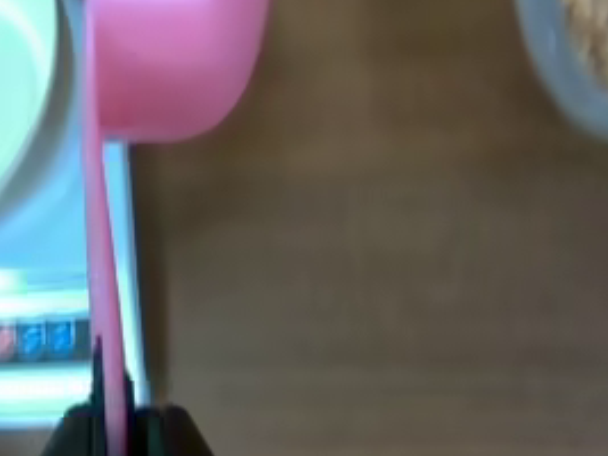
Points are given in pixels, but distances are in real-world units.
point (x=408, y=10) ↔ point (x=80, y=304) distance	19.4 centimeters.
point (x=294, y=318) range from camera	32.7 centimeters.
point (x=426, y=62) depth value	33.5 centimeters.
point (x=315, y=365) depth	32.5 centimeters.
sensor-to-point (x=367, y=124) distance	33.4 centimeters.
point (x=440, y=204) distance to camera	32.8 centimeters.
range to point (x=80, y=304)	31.3 centimeters.
